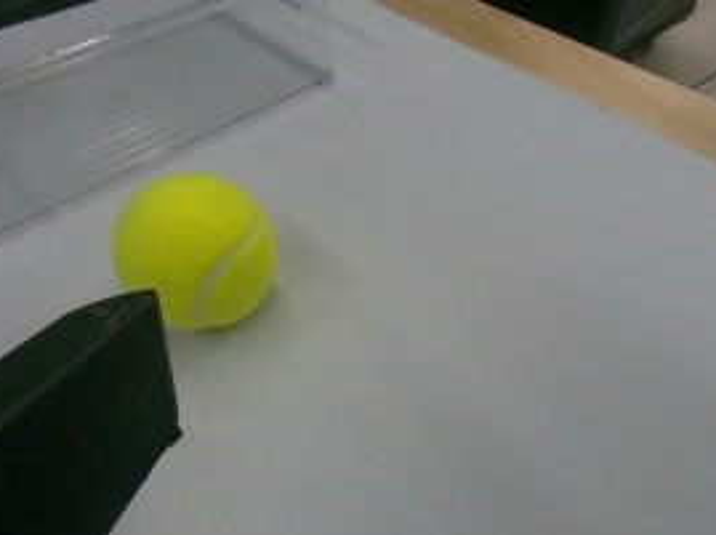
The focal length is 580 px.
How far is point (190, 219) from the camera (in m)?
0.225
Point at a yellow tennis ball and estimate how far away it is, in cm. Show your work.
Pixel: (192, 232)
Edges: (113, 251), (275, 251)
Size in the image = 275 - 113 = 162 px
True size: about 6.3 cm
Depth = focal length * true size / size in the image = 580 * 6.3 / 162 = 22.6 cm
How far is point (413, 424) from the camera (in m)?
0.234
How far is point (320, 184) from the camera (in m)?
0.334
